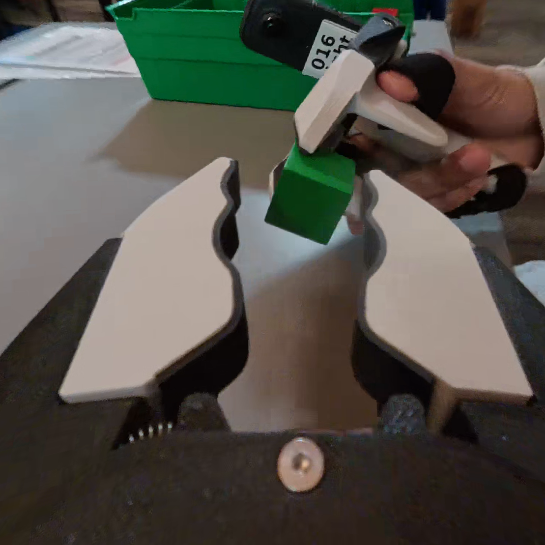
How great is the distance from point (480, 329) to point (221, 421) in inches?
1.84

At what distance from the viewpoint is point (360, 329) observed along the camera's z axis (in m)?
0.07

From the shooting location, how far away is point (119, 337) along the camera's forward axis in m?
0.08

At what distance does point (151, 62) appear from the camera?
40.6cm

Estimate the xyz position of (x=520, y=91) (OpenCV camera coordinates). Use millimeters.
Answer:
(138, -101, 192)

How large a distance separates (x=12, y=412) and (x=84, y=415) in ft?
0.04

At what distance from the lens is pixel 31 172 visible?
0.37 m

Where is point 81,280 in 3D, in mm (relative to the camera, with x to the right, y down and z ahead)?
(-39, 0, 88)

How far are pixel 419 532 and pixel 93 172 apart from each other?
0.37 meters

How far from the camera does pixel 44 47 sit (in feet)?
2.05

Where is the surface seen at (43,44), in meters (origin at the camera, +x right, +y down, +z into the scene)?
(-0.383, -0.389, 0.638)

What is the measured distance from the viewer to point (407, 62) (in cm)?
15.9

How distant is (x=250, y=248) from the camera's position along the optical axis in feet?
0.89

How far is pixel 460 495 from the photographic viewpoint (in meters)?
0.05

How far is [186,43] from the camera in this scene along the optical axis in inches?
14.59
